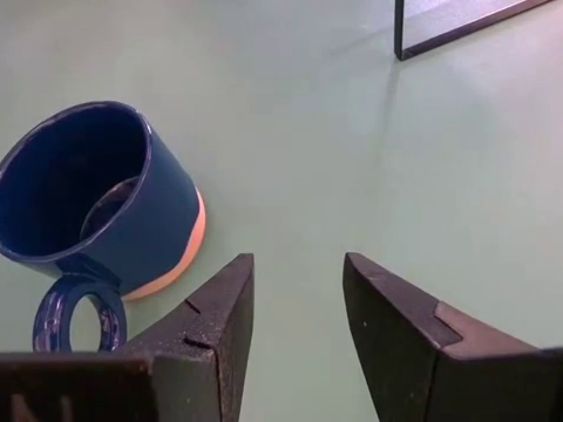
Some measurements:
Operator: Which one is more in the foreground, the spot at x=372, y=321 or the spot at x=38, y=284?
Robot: The spot at x=372, y=321
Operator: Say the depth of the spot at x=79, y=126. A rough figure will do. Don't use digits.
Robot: Twenty-four centimetres
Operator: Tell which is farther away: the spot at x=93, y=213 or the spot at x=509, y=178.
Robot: The spot at x=93, y=213
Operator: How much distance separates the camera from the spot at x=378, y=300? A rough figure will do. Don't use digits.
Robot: Eight centimetres
